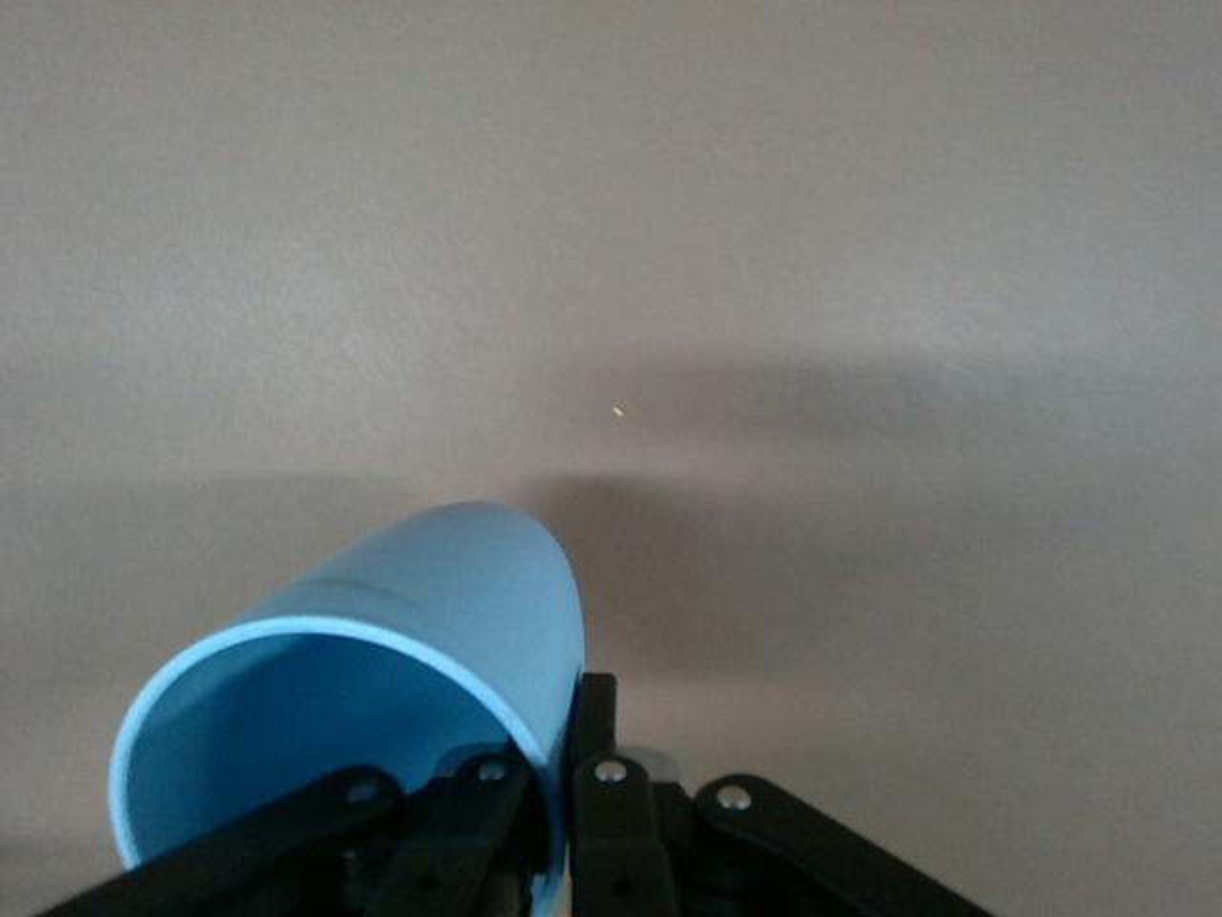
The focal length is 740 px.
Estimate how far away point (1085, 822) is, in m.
0.338
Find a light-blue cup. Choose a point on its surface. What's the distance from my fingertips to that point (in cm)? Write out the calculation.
Where the fingertips would meet: at (570, 746), depth ≈ 16.4 cm
Light-blue cup: at (422, 644), depth ≈ 11.4 cm
Ahead = object depth - fingertip depth = 11.4 - 16.4 = -5.0 cm
Right of the fingertips ≈ -2.0 cm
Down from the fingertips ≈ -3.5 cm
Straight-line distance = √(ahead² + right² + down²) = √((-5.0)² + (-2.0)² + (-3.5)²) = 6.4 cm
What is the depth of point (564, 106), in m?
0.280
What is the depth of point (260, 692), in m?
0.155
